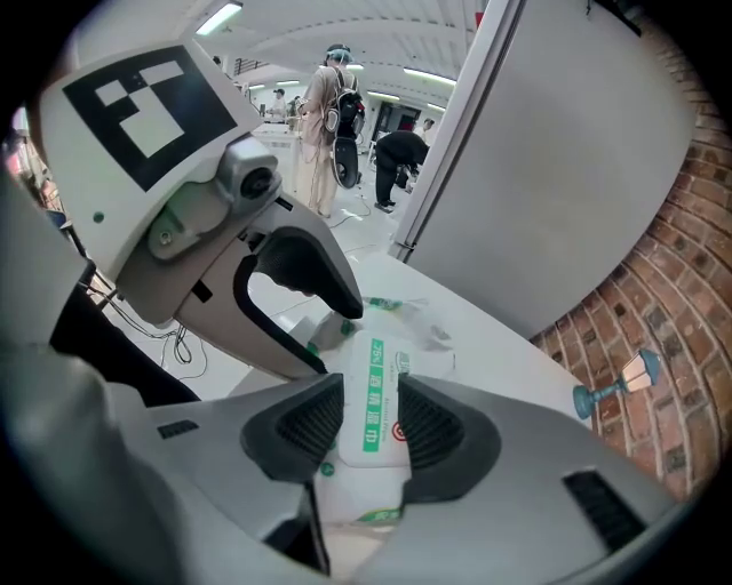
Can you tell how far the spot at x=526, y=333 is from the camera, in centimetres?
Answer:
Approximately 42.9 cm
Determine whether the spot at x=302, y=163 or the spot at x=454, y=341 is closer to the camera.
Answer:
The spot at x=454, y=341
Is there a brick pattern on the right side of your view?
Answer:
Yes, there is
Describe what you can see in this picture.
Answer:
Gripper jaws reach toward a white and green pack of alcohol wipes on a white surface, with another gripper bearing a black-and-white marker on the left, a brick-patterned wall with a lamp on the right, and people in a bright room behind.
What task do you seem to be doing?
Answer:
Handling a pack of wipes
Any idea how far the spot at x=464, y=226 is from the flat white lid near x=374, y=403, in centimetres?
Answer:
Approximately 40.3 cm
